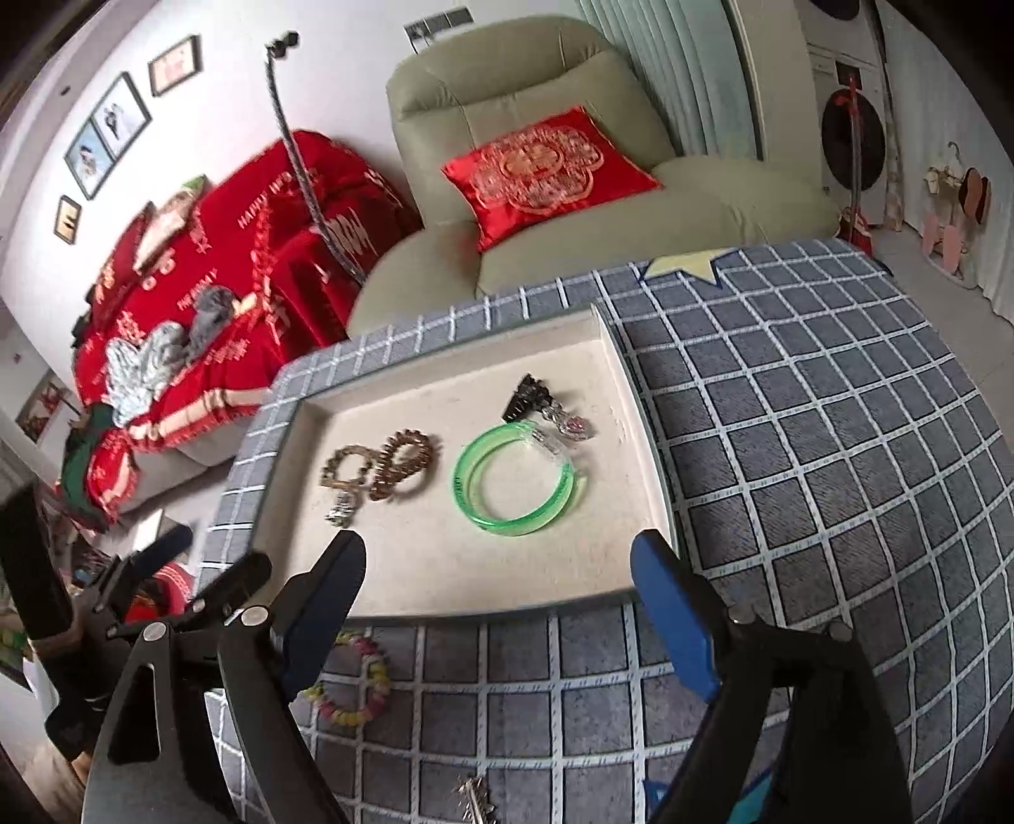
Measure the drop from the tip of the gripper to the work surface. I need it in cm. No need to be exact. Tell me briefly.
The tips are 9 centimetres up.
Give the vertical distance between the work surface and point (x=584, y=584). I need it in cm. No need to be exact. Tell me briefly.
It's 0 centimetres up.
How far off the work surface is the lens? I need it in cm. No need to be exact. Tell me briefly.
It's 20 centimetres up.
